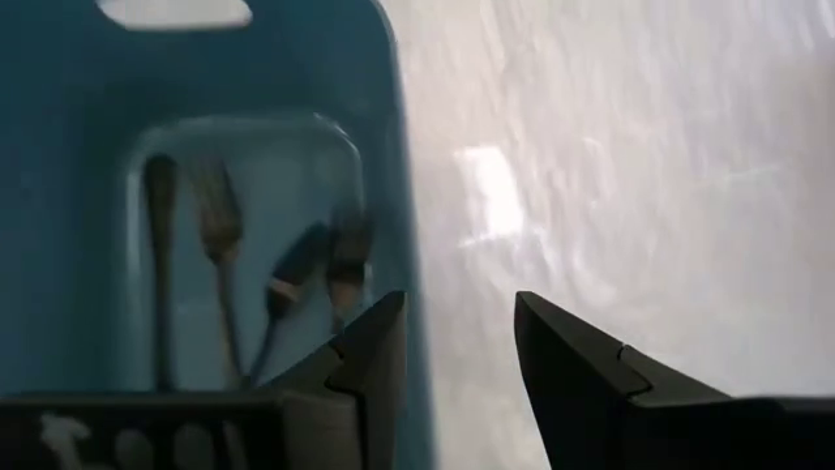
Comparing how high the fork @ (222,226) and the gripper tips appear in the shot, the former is higher.
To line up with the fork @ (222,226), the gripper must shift left.
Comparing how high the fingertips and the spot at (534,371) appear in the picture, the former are higher.
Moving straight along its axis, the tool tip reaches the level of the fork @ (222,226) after 5.9 in.
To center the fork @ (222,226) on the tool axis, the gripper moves 5.2 in to the left and 1.1 in down.
